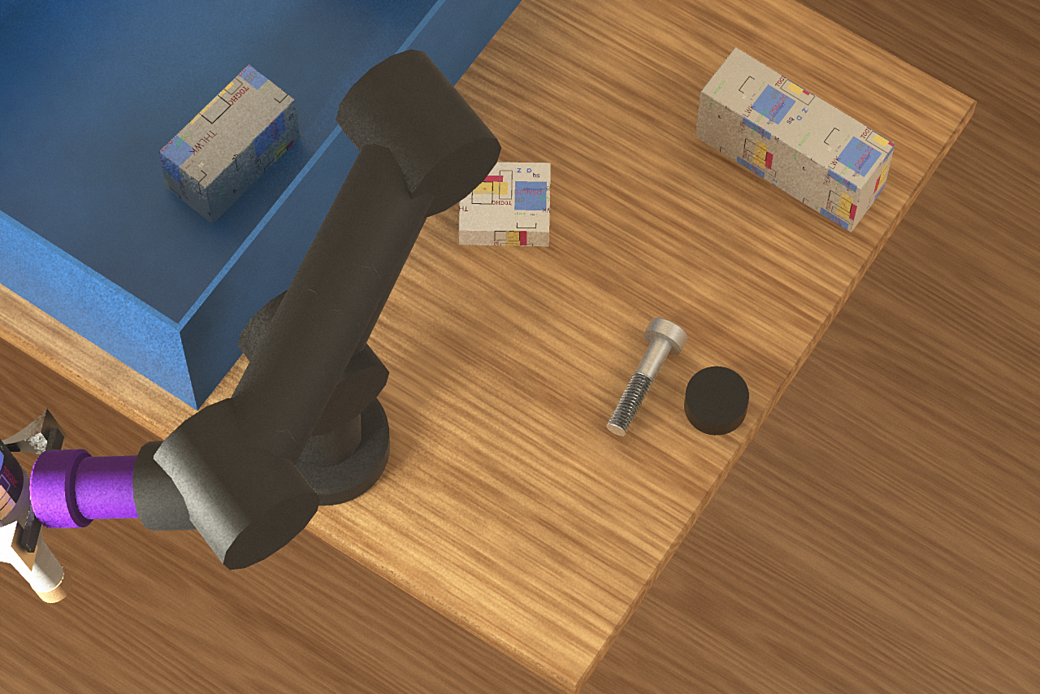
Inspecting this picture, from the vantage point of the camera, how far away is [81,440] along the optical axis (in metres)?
3.65

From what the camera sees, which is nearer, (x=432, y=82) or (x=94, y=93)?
(x=432, y=82)

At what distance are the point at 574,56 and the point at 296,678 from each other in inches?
36.73

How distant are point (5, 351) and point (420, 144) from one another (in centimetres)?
147.6

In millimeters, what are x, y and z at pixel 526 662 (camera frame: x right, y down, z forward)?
(5, 278, 2705)

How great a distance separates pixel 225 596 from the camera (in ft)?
11.71

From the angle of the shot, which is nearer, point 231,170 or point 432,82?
point 432,82

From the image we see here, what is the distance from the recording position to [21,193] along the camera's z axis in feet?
9.44

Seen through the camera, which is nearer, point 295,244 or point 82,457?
point 82,457

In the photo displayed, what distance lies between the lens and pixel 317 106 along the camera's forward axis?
2.92 m

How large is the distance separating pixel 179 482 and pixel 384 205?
10.30 inches

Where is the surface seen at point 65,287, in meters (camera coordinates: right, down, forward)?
(-0.404, -0.053, 2.729)

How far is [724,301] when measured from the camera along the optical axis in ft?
9.31

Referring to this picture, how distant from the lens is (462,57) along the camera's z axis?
290.6 cm

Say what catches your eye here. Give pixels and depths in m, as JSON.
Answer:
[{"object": "bolt", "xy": [647, 370], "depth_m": 2.776}, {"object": "box", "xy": [230, 144], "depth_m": 2.817}]

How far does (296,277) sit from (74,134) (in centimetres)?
63.3

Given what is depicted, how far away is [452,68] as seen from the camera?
9.510 ft

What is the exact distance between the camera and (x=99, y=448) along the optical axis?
3.65m
